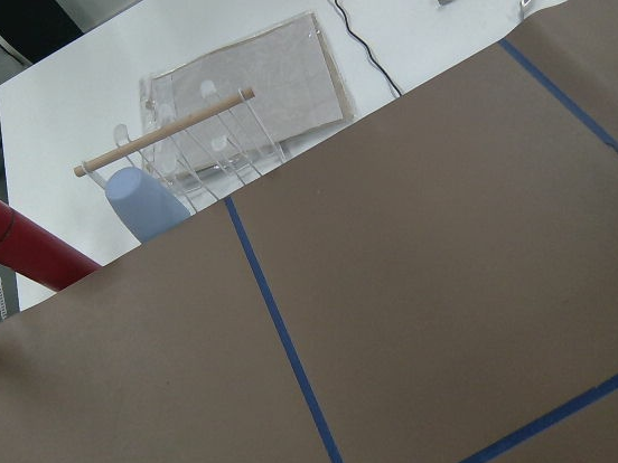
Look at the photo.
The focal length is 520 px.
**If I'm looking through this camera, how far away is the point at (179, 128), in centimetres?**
approx. 69 centimetres

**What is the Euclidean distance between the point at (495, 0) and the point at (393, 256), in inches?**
approx. 21 inches

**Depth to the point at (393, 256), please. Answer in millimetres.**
approx. 560 millimetres

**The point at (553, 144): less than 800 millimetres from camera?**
yes

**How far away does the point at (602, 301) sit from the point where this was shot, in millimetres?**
approx. 472 millimetres

